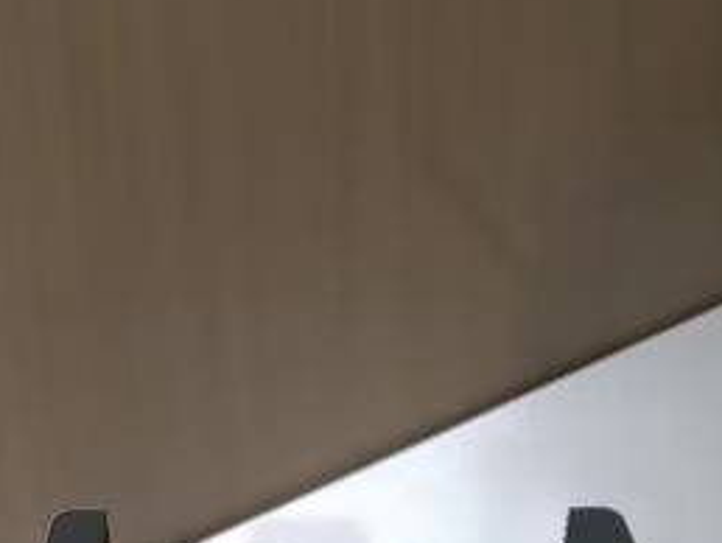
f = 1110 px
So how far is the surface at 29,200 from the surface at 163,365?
3.5 in

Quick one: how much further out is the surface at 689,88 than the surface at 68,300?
9.0 in

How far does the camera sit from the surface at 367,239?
18.9 in

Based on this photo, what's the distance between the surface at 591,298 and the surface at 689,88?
5.0 in

